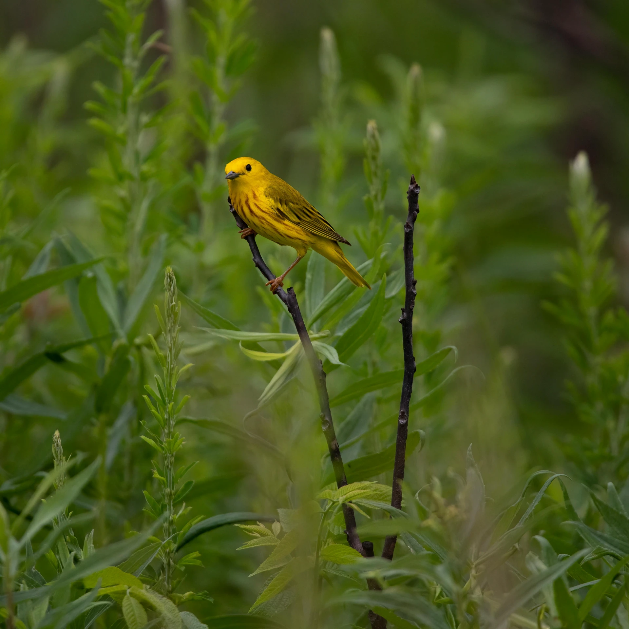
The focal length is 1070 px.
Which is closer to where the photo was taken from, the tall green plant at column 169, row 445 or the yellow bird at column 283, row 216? tall green plant
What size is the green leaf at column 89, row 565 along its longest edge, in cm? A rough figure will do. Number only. 9
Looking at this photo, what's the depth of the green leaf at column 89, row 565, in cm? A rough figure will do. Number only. 53
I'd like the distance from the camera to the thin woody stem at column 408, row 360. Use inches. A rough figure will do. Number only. 23
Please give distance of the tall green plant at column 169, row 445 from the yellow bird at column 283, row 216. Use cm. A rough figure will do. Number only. 19
